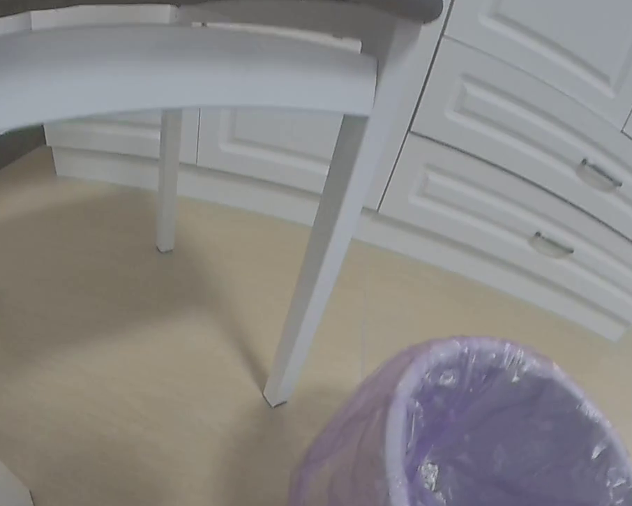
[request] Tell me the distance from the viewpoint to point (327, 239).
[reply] 308 mm from the camera.
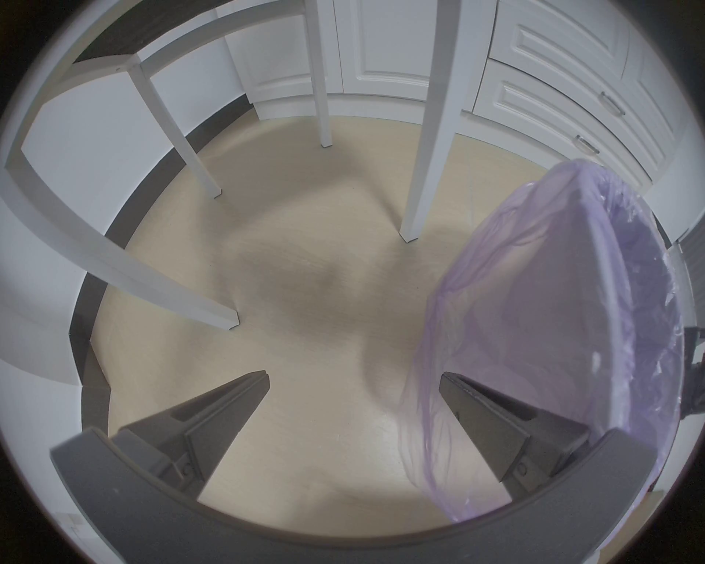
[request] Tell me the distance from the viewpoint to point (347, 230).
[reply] 334 mm from the camera.
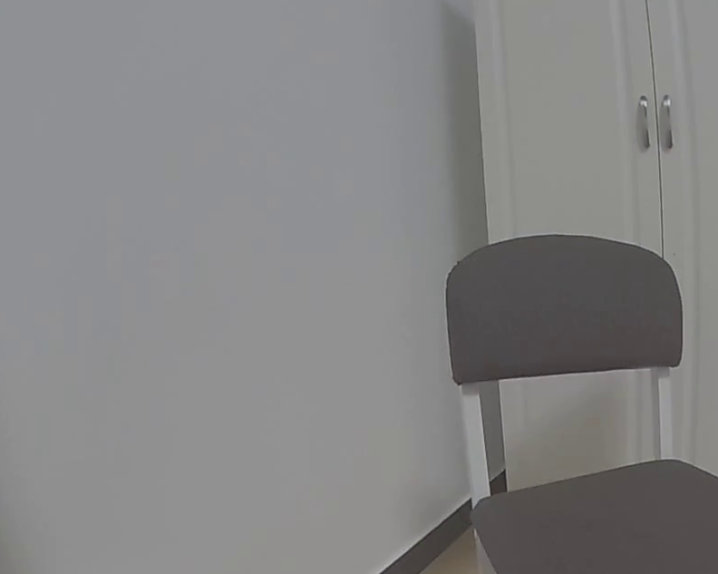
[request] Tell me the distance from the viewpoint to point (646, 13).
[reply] 816 mm from the camera.
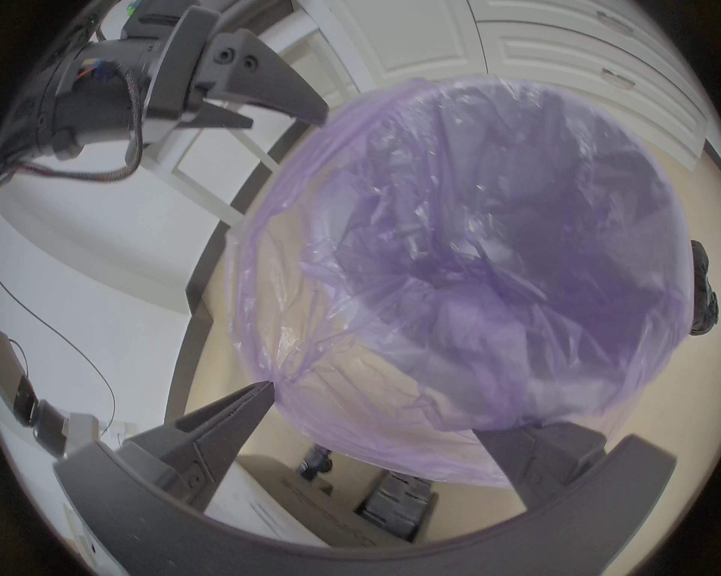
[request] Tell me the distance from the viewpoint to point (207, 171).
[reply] 671 mm from the camera.
